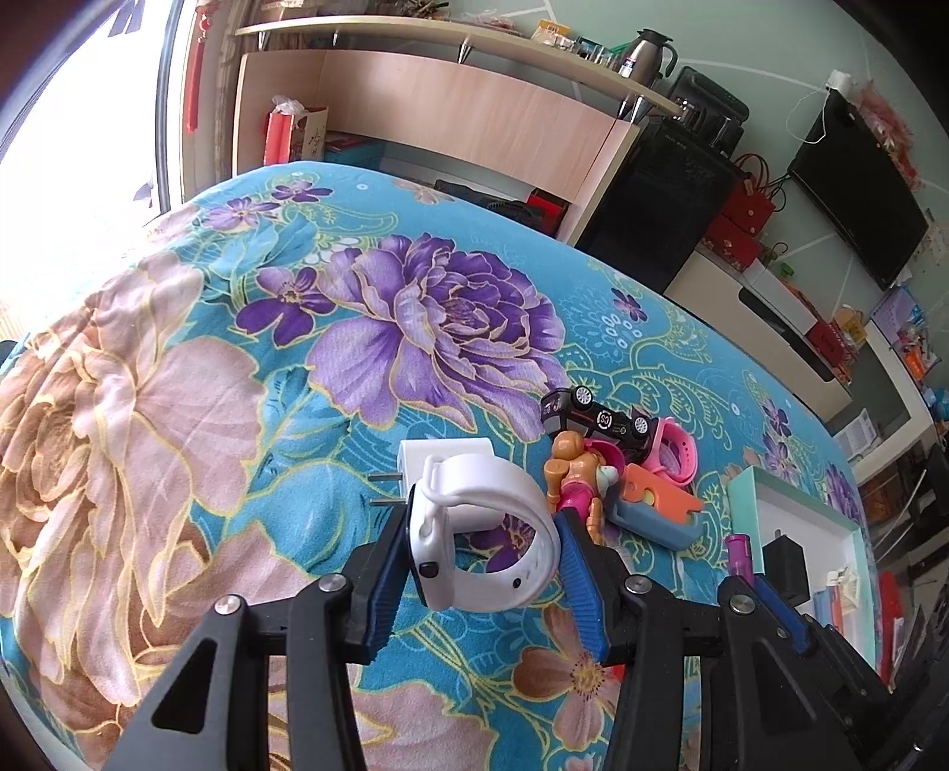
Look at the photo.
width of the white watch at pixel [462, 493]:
1.7 inches
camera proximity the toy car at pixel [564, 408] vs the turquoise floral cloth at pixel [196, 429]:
The turquoise floral cloth
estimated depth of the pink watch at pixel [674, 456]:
9.9 inches
